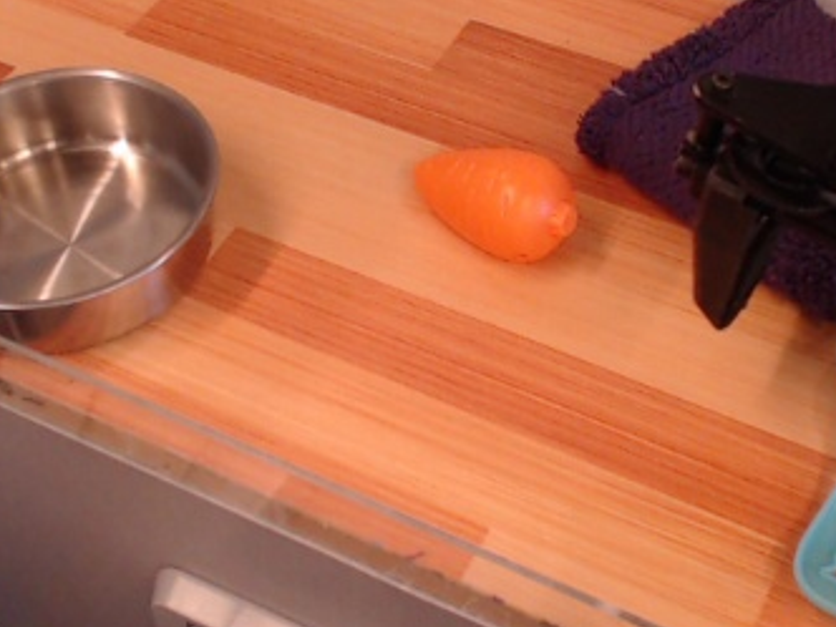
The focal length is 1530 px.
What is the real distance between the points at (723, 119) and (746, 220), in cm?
2.5
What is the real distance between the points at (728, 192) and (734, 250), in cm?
1.8
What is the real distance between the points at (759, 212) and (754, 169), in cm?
1.0
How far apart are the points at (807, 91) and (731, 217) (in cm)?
3.5
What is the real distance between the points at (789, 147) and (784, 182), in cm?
1.9
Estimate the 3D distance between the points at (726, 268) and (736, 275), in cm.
0.3
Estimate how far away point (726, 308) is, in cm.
38.7
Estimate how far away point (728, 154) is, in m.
0.365
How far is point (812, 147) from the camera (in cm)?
34.9
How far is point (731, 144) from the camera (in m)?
0.363
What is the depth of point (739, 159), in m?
0.364
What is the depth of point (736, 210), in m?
0.363
